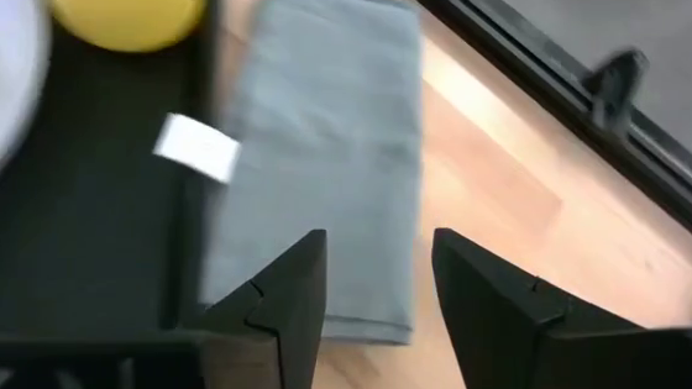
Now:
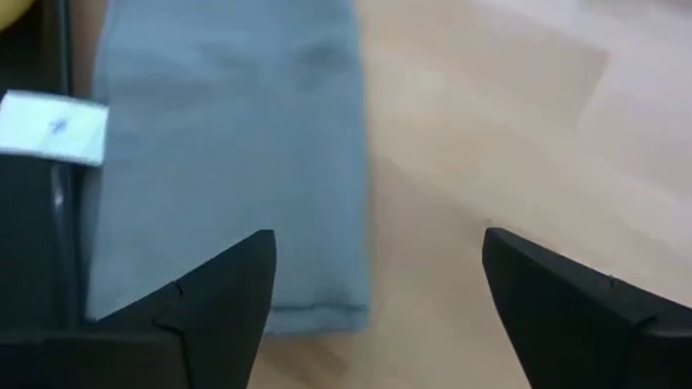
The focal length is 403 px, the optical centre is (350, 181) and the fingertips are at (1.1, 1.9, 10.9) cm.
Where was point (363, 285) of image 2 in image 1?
[412, 312]
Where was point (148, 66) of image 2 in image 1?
[274, 120]
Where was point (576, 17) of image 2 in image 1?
[551, 175]
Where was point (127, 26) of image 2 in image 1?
[262, 85]
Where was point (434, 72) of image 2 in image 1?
[465, 186]
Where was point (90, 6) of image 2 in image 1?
[226, 56]
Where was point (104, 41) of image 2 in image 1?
[240, 90]
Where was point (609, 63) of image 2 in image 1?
[563, 209]
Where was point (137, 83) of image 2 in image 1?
[264, 130]
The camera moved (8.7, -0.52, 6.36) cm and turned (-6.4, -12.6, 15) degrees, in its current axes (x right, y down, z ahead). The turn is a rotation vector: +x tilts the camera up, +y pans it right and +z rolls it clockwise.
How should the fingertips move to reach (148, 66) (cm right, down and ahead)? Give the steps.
Same point in image 1: (274, 120)
Lens distortion: small
Corrected for the turn = (274, 120) rotated by (6.4, 12.6, -15) degrees = (343, 86)
Disparity in x = 343 - 148 = 195 px
Pixels from centre = 343 - 350 = -7 px
Depth = (focal length * move right - pixels from centre * move ahead) / disparity = (403 * 8.7 - (-7) * 6.36) / 195 = (3506.1 - (-44.52)) / 195 = 3550.62 / 195 = 18.2 cm
Right of the camera = (x - centre x) * depth / focal length = (148 - 350) * 18.2 / 403 = -9.1 cm
Down from the camera = (y - centre y) * depth / focal length = (66 - 181) * 18.2 / 403 = -5.2 cm
Offset = (right, down, depth) - fingertips = (-9.1, -5.2, 18.2) - (1.1, 1.9, 10.9) = (-10.2, -7.1, 7.3) cm
If I closed now, would that point be between the fingertips? no
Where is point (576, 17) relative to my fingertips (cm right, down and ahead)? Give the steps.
Same point in image 1: (551, 175)
Lens distortion: small
Corrected for the turn = (551, 175) rotated by (6.4, 12.6, -15) degrees = (665, 52)
Disparity in x = 665 - 576 = 89 px
Pixels from centre = 665 - 350 = 315 px
Depth = (focal length * move right - pixels from centre * move ahead) / disparity = (403 * 8.7 - 315 * 6.36) / 89 = (3506.1 - 2003.4) / 89 = 1502.7 / 89 = 16.9 cm
Right of the camera ≈ 9.6 cm
Down from the camera ≈ -7.0 cm
Offset = (right, down, depth) - fingertips = (9.6, -7.0, 16.9) - (1.1, 1.9, 10.9) = (8.5, -8.9, 6.0) cm
If I closed now, would that point be between the fingertips? no
